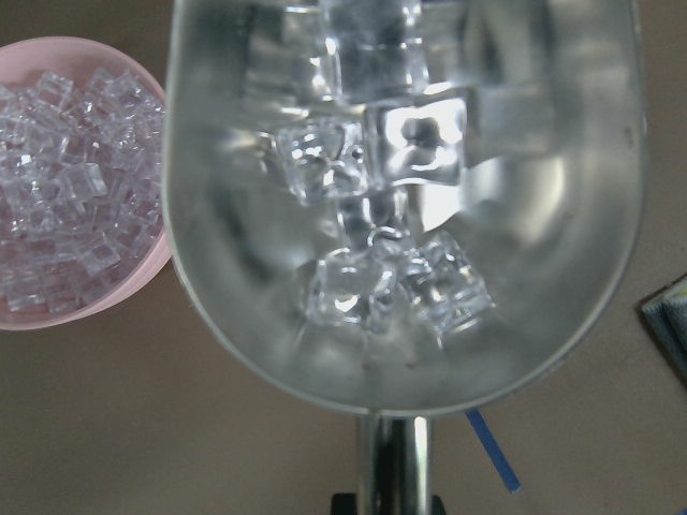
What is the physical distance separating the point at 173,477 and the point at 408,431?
1.060 feet

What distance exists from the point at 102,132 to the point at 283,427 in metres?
0.257

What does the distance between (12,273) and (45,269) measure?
0.023 metres

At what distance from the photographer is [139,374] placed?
39.2cm

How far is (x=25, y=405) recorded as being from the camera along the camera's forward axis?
39.2cm

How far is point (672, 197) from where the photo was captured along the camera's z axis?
0.394m

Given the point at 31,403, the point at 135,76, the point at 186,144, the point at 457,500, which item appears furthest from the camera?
the point at 31,403

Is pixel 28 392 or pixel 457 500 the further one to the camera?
pixel 28 392

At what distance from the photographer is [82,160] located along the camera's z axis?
356 mm

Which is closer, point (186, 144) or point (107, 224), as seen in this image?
point (186, 144)

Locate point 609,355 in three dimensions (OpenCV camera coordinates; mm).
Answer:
(200, 76, 376)

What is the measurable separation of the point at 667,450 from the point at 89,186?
45.9cm

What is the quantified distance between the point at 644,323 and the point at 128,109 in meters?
0.416

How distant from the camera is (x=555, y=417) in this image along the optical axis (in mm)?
371

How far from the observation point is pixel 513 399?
0.375 meters

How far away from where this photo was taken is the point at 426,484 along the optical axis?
118mm

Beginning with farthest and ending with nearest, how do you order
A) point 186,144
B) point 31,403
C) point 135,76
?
point 31,403, point 135,76, point 186,144

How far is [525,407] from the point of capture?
0.374 metres

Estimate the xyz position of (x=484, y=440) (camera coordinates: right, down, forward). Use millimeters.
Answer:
(105, 138, 372)

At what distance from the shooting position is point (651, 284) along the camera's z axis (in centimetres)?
38.3

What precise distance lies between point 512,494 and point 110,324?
1.103ft

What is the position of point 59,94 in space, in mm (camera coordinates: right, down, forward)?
(-209, -118, 363)

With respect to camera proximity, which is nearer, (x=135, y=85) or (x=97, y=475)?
(x=135, y=85)
